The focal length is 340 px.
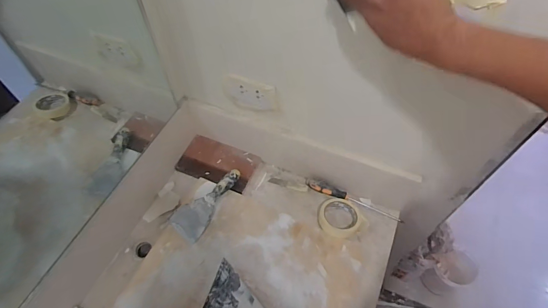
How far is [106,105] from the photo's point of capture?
3.330 feet

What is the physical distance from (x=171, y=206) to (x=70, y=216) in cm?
25.0

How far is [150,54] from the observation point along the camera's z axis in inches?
32.39

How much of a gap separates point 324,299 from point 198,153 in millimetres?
478

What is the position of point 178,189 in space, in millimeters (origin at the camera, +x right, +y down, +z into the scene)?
(-247, 92, 877)

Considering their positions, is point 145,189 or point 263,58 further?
point 145,189

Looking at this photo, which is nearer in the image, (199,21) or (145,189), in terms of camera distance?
(199,21)

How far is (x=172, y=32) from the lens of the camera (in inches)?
27.06

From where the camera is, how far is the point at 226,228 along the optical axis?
2.618 ft

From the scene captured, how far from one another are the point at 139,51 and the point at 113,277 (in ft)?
1.710

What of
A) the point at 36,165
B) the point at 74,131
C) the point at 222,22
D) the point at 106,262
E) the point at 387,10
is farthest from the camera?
the point at 74,131

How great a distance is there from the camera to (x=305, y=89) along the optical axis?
2.284ft

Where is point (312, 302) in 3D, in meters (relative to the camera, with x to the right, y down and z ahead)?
(0.079, 0.309, 0.707)

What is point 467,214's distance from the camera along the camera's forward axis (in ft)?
5.483

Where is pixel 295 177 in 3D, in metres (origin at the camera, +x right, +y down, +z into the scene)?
(0.056, 0.061, 0.894)

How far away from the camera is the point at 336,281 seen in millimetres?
732

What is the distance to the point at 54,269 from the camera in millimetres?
624

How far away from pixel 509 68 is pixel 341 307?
54.9 centimetres

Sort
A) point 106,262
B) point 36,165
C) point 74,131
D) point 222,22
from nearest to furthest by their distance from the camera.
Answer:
1. point 222,22
2. point 106,262
3. point 36,165
4. point 74,131

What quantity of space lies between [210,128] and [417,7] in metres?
0.608

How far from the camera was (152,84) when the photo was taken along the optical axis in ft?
2.919

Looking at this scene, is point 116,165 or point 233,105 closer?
point 233,105

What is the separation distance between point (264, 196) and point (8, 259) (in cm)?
58.6
